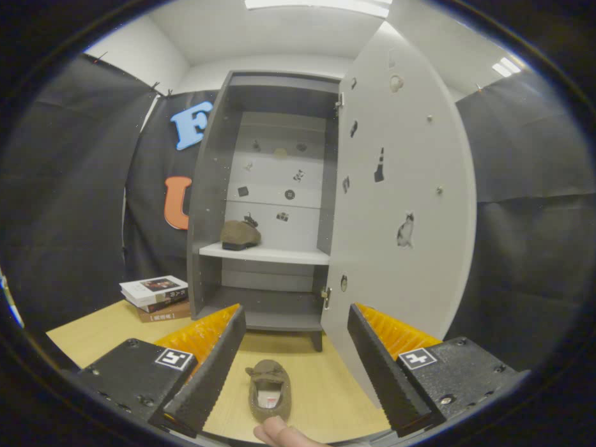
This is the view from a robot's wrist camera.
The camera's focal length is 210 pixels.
Pixel 239,376 is at a depth of 33 cm.
Pixel 152,181 sits 88 cm from the camera.
Straight-line distance, pixel 152,181 to pixel 464,165: 119 cm.
The distance between the lens and pixel 214,230 is 61 cm.
Pixel 134,169 lies at roughly 87 cm from the camera.
Relative to the camera, pixel 468,182 is deeper than pixel 410,362 by 8 cm.
Between pixel 410,362 and pixel 468,182, the distance is 17 cm.
From the lens, pixel 464,165 is about 14 cm away.
